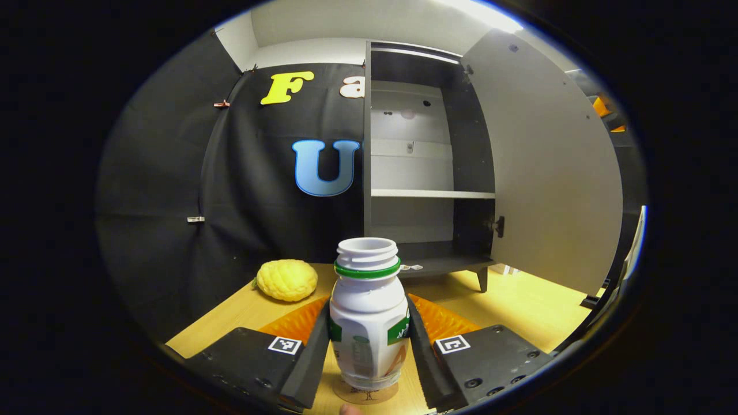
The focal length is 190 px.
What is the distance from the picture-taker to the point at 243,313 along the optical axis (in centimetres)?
32.4

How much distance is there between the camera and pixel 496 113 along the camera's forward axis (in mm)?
342

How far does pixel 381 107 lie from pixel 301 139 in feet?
1.311

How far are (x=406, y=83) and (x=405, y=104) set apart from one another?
0.490ft

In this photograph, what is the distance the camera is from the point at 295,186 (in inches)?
30.73

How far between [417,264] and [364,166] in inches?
11.80

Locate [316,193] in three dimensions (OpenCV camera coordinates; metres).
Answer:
(-0.226, -0.080, 0.796)

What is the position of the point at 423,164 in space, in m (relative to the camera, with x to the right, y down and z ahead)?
(0.214, -0.197, 0.664)

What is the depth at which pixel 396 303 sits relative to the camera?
0.094 metres

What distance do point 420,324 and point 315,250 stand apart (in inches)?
30.76

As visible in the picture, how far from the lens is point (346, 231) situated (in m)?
0.822

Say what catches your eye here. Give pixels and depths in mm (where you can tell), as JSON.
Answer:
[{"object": "coaster", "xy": [366, 393]}, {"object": "bottle", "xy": [368, 323], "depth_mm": 84}]

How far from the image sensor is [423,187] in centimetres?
67.0

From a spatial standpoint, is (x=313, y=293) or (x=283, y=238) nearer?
(x=313, y=293)

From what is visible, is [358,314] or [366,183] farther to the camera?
[366,183]

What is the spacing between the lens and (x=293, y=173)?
775 mm

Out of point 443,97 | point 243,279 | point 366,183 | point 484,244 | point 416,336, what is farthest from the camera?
point 243,279

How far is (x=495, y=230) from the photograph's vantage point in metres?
0.401
